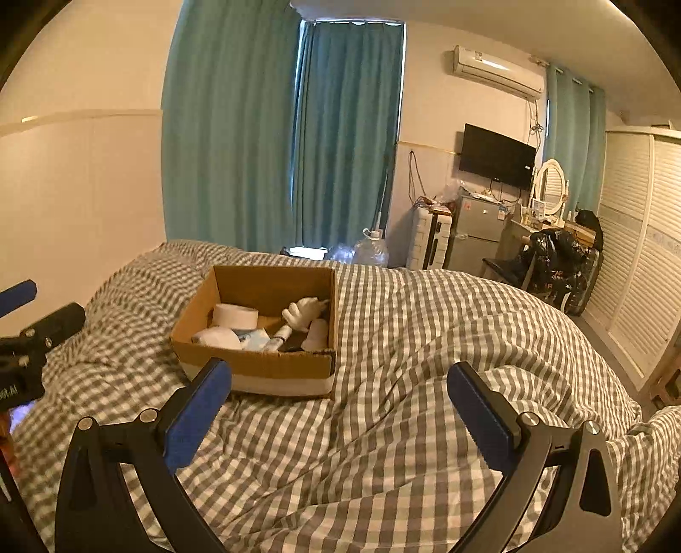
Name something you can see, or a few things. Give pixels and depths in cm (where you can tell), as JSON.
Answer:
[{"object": "white tube", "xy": [279, 339]}, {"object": "water jug", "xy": [373, 251]}, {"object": "checked bed cover", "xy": [426, 340]}, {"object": "white paper roll", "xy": [235, 315], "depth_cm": 36.5}]

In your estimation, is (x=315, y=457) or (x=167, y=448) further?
(x=315, y=457)

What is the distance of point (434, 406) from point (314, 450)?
0.14m

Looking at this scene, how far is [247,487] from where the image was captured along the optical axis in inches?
7.55

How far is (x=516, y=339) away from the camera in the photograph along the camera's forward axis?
248 mm

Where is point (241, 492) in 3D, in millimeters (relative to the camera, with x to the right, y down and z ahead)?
(-97, 214, 183)

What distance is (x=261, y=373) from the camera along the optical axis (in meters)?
0.27

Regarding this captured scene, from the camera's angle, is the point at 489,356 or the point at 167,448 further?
the point at 489,356

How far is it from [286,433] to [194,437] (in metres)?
0.22

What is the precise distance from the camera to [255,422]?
0.859 ft

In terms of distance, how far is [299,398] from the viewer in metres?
0.30

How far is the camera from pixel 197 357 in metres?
0.26

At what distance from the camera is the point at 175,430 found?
0.06 metres

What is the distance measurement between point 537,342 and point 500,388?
0.373 ft

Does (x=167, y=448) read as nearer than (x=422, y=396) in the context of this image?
Yes

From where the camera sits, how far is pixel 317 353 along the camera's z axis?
0.26m

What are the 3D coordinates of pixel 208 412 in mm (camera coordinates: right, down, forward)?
(-50, 51, 82)

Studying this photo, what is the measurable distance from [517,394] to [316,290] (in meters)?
0.33
